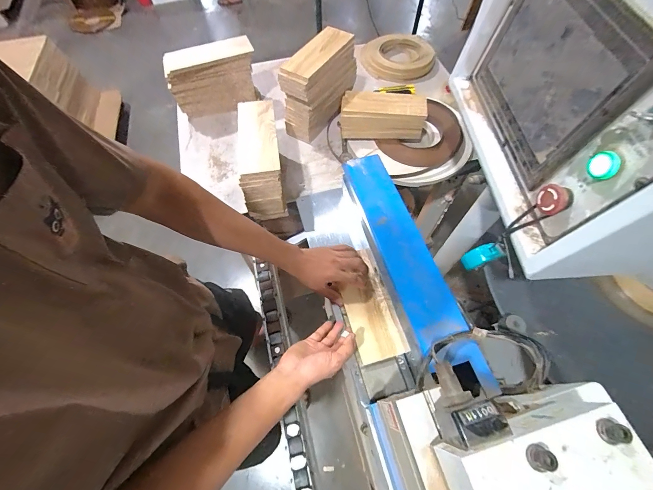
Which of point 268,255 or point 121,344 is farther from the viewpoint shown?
point 268,255

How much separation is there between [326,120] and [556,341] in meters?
0.875

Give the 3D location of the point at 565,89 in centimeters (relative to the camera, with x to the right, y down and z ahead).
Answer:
(30.2, -19.7, 36.8)

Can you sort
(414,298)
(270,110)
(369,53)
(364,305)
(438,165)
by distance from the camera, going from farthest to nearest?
(369,53)
(438,165)
(270,110)
(364,305)
(414,298)

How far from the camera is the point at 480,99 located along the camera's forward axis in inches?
21.06

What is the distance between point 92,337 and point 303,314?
4.560 feet

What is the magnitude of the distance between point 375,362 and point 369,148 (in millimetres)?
623

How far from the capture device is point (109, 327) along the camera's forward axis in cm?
32.2

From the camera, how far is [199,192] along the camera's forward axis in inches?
19.43

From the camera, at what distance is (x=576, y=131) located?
35.2 cm

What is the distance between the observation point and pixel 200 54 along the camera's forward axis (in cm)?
86.7

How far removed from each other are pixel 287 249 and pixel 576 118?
0.486 m

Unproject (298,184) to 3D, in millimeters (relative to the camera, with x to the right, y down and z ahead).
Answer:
(-85, -182, 869)

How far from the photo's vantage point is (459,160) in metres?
0.860

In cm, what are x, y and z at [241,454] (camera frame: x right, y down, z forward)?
(-11.1, 27.3, 37.9)

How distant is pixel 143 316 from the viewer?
37.6cm

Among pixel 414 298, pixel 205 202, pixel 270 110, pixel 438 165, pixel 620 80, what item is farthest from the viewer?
pixel 438 165

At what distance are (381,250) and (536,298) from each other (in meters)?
0.363

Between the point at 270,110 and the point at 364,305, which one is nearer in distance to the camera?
the point at 364,305

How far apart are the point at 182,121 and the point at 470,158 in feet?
3.073

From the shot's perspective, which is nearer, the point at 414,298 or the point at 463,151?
the point at 414,298

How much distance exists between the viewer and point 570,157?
1.195 feet

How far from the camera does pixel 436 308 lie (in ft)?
1.815
